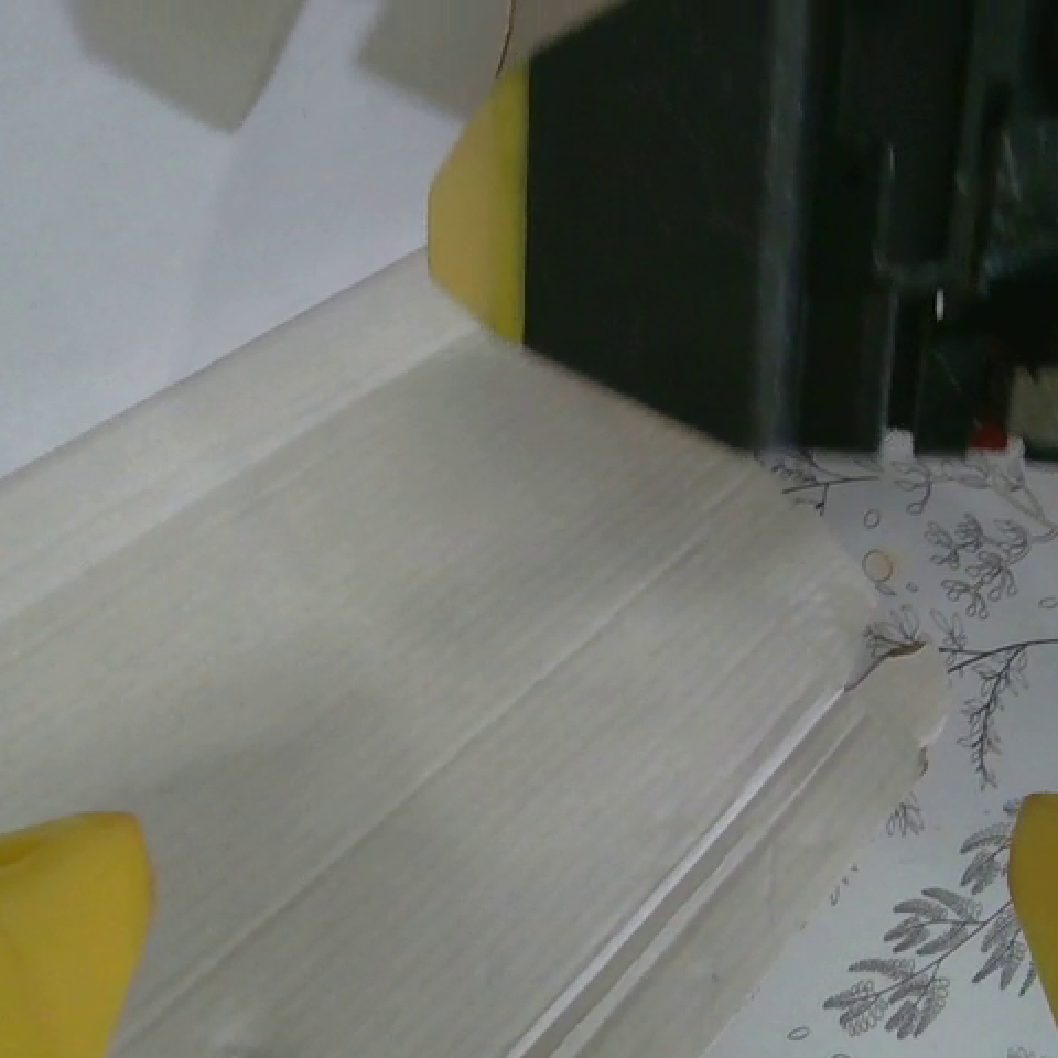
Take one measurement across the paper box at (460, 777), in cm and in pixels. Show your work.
Actual size ≈ 19.4 cm
Opposite edges: (18, 474), (758, 981)
Apparent size = sqrt((758 - 18)^2 + (981 - 474)^2) = 897 px
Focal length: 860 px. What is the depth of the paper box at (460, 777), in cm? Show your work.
Depth = focal length * actual size / apparent size = 860 * 19.4 / 897 = 18.6 cm
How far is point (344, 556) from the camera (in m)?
0.192
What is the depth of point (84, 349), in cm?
18.9
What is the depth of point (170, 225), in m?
0.203
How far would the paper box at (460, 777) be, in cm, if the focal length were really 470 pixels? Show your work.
Depth = focal length * actual size / apparent size = 470 * 19.4 / 897 = 10.2 cm
